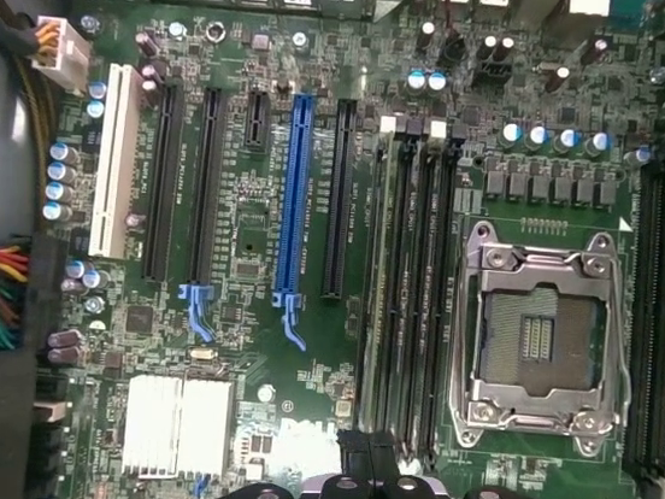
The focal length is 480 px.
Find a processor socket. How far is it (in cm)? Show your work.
Pixel: (539, 364)
Opposite edges: (536, 432), (549, 249)
Span in the image = sqrt((549 - 536)^2 + (432 - 249)^2) = 183 px
Real span ≈ 8.3 cm
Depth = focal length * real span / span in the image = 480 * 8.3 / 183 = 21.8 cm
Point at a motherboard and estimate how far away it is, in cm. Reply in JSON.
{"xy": [342, 223], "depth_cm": 21.9}
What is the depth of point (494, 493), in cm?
9.4
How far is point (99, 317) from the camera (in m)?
0.218
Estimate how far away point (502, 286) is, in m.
0.211
